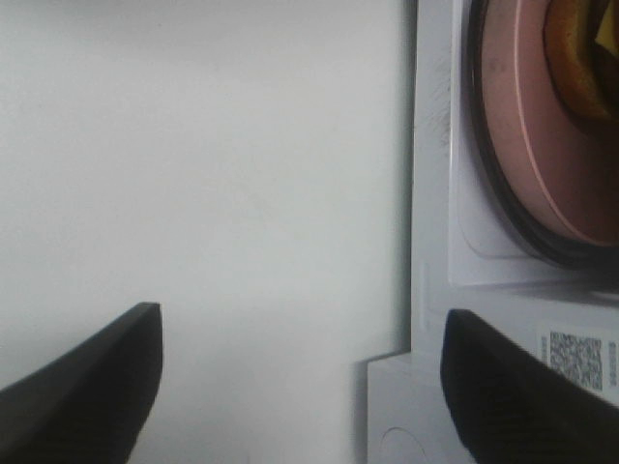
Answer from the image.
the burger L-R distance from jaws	Right: 171 mm
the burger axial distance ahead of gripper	215 mm
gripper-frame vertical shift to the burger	Up: 72 mm
